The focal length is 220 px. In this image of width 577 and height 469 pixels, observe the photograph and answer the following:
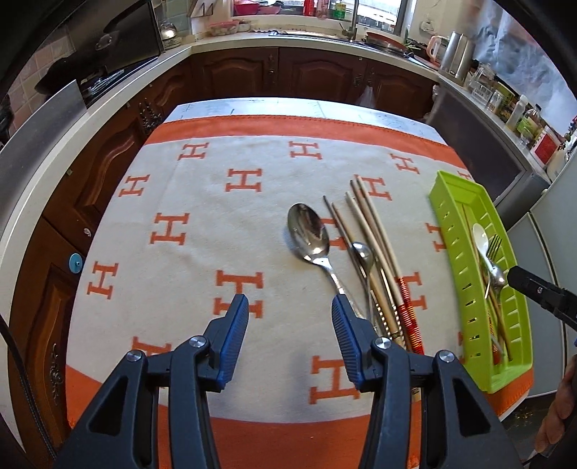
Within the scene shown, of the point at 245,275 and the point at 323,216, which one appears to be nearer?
the point at 245,275

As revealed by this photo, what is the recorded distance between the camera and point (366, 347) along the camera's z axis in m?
0.077

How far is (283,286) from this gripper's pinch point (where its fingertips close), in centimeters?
8.0

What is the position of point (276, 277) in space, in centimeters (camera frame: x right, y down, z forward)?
(-1.1, 3.2, 21.4)

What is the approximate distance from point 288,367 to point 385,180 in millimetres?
278

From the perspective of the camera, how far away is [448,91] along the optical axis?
597 millimetres

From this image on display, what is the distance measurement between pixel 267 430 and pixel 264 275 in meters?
0.148

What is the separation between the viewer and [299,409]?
15.2cm

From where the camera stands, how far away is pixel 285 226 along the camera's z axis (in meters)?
0.244

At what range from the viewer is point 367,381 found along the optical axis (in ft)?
0.213

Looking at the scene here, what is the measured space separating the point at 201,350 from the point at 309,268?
15.6 cm

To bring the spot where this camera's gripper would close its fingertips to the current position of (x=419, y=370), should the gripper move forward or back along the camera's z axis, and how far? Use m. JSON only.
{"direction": "back", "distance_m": 0.066}

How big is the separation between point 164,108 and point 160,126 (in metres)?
0.300

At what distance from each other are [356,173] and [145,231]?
0.968 feet

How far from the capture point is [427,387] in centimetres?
6.1

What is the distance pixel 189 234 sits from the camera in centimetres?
23.2

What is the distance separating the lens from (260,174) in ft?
0.933

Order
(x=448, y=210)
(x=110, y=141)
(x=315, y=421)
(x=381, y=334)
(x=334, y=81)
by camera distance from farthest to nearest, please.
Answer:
(x=334, y=81)
(x=110, y=141)
(x=448, y=210)
(x=381, y=334)
(x=315, y=421)

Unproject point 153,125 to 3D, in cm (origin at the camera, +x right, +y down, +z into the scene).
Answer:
(-38.7, -34.7, 49.1)

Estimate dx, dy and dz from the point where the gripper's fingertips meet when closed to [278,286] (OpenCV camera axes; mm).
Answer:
(-8, 5, 79)

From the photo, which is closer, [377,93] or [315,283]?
[315,283]

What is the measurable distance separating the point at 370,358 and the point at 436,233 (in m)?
0.258

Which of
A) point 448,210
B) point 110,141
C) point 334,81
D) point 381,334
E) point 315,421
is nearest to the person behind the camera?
point 315,421

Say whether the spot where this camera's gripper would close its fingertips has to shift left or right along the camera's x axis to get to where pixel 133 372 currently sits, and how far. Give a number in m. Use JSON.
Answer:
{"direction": "left", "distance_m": 0.057}

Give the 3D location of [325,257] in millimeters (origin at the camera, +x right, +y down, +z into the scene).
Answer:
(39, 13, 224)

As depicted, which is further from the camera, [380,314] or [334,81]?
[334,81]

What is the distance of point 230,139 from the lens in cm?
32.5
